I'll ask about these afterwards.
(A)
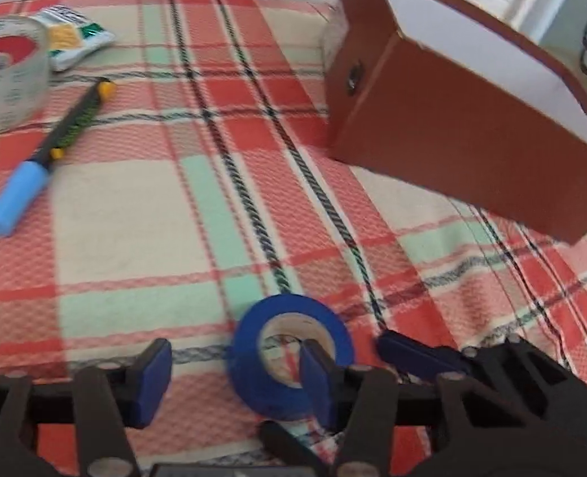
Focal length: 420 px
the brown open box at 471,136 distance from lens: 0.251 meters
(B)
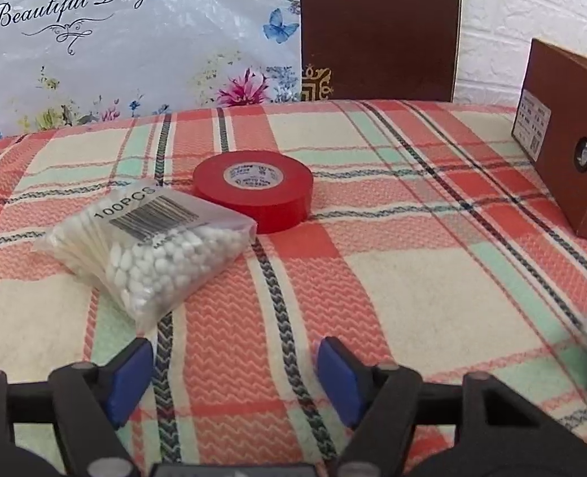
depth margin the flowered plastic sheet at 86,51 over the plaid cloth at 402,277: 0.146 meters
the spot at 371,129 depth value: 0.357 meters
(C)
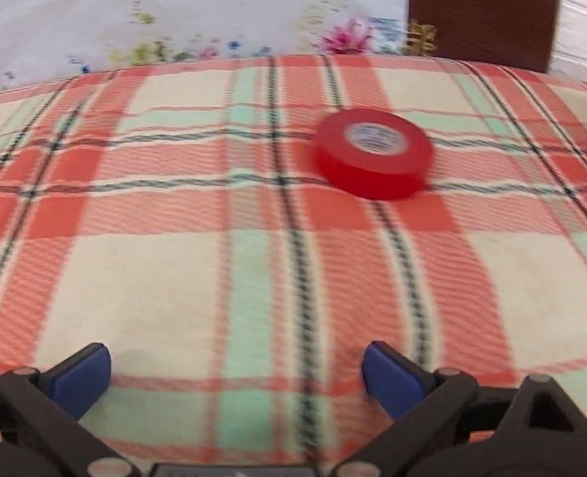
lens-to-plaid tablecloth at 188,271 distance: 0.175 meters
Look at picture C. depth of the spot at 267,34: 0.377 meters
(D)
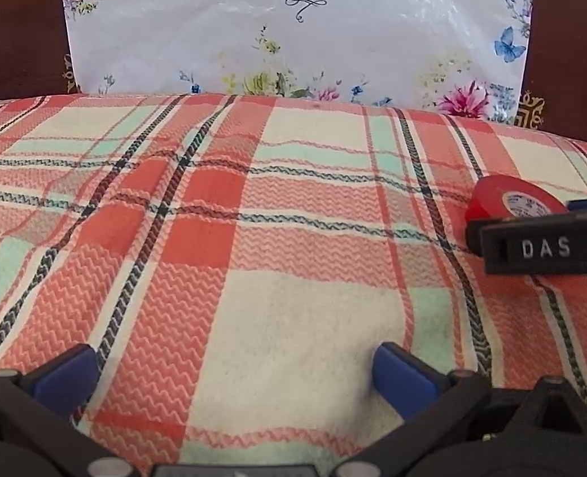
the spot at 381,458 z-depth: 0.063 meters
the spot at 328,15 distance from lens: 0.344 meters
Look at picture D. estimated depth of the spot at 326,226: 0.208 meters
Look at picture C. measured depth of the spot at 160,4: 0.341 meters
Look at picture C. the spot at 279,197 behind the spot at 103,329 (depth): 0.062 meters
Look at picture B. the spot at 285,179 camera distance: 0.241 meters
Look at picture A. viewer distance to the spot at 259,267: 0.213 meters
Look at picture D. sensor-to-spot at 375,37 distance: 0.355 meters
